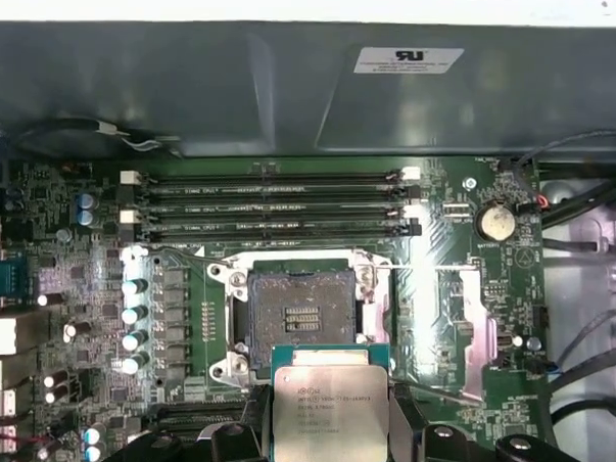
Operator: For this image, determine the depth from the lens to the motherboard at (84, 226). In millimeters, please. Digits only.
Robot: 222
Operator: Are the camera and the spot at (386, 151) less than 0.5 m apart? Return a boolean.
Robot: true
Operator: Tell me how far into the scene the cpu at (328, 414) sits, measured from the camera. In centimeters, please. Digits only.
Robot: 14.9
